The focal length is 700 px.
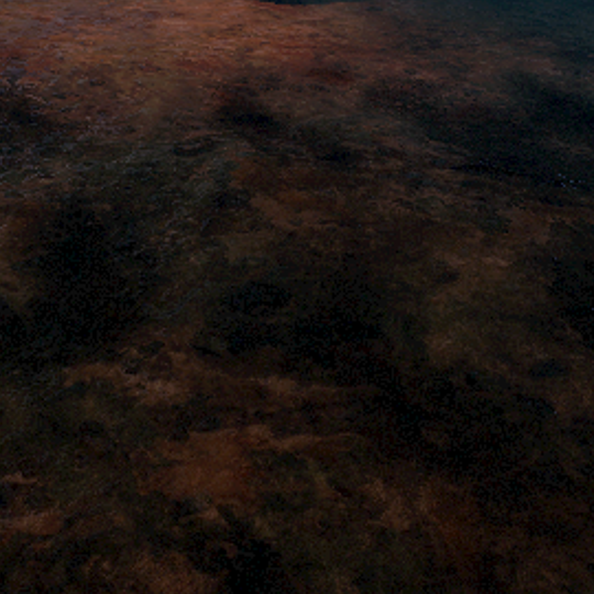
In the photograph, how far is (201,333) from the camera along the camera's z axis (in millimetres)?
2417

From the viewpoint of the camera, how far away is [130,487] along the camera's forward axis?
191 centimetres

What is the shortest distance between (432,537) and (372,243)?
4.34 ft

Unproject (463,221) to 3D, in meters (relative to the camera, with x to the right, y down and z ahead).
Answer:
(0.72, -0.35, 3.06)

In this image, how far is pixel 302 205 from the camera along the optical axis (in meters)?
3.09

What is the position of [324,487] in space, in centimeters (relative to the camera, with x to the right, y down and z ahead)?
(7, 47, 193)

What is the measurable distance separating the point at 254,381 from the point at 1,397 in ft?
2.44

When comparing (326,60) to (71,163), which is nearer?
(71,163)

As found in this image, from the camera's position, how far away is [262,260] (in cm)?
278

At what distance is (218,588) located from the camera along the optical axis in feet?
5.55

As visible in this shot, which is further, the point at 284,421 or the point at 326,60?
the point at 326,60

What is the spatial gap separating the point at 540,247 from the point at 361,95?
7.95 ft

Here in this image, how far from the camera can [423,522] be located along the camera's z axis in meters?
1.87

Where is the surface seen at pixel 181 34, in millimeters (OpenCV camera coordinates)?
(-1037, -2360, 5978)

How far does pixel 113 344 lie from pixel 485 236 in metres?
1.57

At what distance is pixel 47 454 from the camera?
196 centimetres

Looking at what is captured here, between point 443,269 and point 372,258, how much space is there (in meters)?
0.28

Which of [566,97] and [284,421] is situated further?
[566,97]

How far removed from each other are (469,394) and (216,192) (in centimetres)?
152

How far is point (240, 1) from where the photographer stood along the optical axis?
23.7 ft

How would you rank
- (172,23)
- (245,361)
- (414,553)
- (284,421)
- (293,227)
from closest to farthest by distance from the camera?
1. (414,553)
2. (284,421)
3. (245,361)
4. (293,227)
5. (172,23)

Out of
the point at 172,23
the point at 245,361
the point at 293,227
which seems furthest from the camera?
the point at 172,23

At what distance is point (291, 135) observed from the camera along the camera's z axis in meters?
4.05
